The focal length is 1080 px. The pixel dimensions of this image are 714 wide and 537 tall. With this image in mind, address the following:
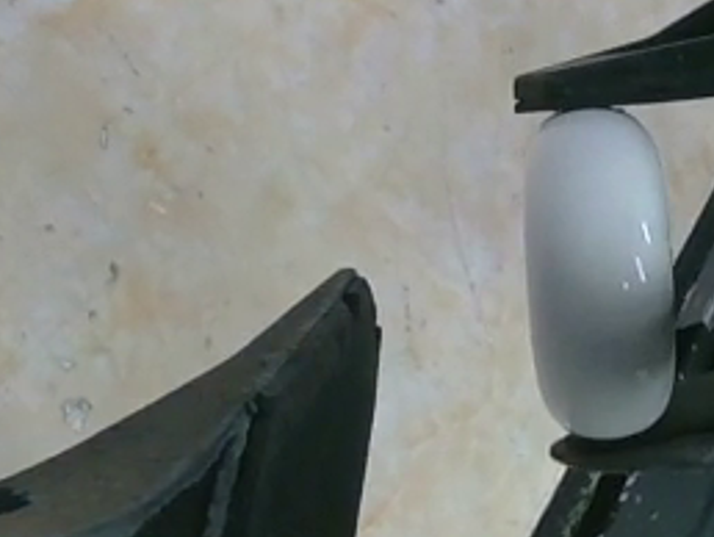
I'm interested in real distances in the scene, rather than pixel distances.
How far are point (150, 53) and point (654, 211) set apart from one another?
0.26 metres

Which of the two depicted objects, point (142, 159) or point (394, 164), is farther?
point (394, 164)

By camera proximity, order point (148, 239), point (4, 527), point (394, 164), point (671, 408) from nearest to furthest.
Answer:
point (4, 527), point (671, 408), point (148, 239), point (394, 164)

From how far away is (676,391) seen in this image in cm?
17.1

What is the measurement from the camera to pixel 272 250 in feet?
1.27

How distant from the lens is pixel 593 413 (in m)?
0.15

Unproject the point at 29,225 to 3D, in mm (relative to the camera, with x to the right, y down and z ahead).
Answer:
(-94, -13, 336)

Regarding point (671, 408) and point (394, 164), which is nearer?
point (671, 408)

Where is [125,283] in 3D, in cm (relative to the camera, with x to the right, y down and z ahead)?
(-6.9, 0.4, 35.1)

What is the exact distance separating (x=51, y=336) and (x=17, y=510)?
26.4 cm

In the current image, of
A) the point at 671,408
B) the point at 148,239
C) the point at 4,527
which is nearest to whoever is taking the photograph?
the point at 4,527

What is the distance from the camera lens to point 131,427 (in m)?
0.10

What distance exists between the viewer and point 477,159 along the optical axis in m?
0.46

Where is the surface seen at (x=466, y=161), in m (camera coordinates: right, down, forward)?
(0.046, -0.045, 0.454)

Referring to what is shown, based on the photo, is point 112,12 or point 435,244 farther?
point 435,244

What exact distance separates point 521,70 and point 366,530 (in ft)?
0.71

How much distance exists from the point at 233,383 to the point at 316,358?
0.42 inches

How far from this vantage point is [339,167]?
0.41 metres

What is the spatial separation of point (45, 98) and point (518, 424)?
0.719 feet

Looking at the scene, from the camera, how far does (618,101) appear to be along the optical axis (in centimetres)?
15.2

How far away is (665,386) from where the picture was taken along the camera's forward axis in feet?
0.51

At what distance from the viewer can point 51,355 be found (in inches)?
13.12
